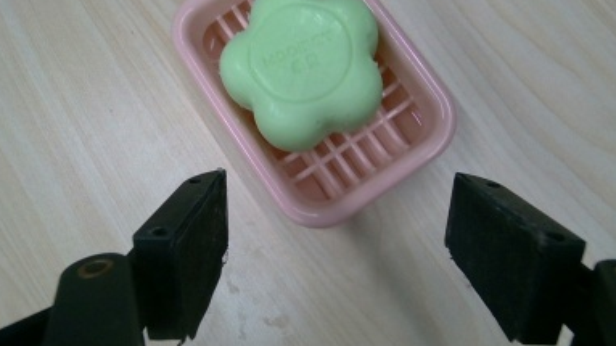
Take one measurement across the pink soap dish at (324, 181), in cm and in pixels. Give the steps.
Actual size: about 8.3 cm
Edges: (232, 132), (393, 20)
Apparent size = sqrt((393 - 232)^2 + (132 - 20)^2) = 196 px
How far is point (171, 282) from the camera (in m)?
0.067
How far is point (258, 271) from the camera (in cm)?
17.4
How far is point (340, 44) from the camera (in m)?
0.130
